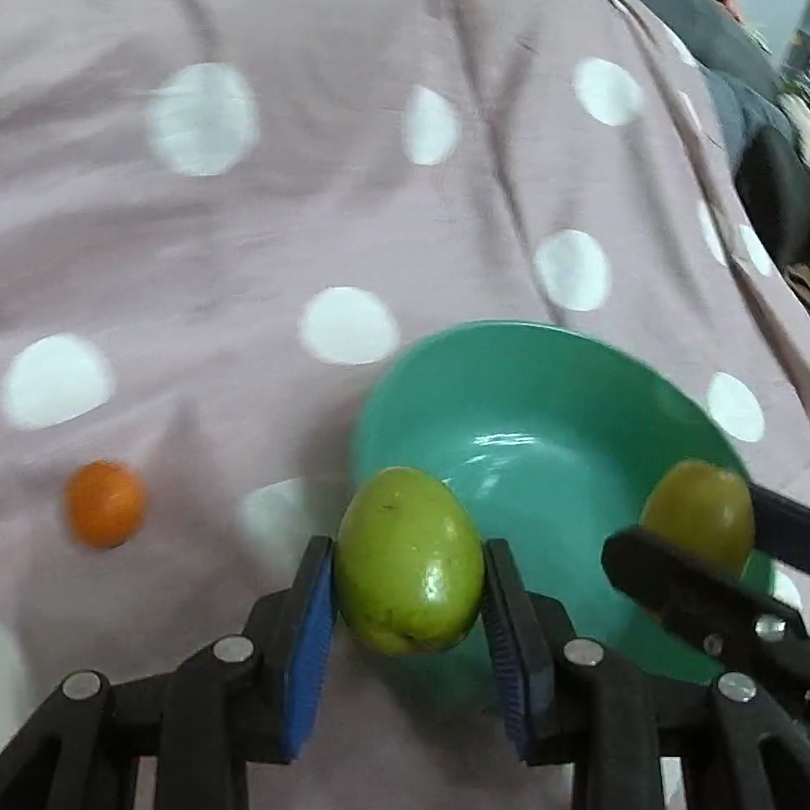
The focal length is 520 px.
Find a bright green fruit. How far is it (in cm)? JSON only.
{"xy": [410, 560], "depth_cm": 9.7}
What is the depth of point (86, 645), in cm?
18.1
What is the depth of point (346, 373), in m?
0.329
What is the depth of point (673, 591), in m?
0.100
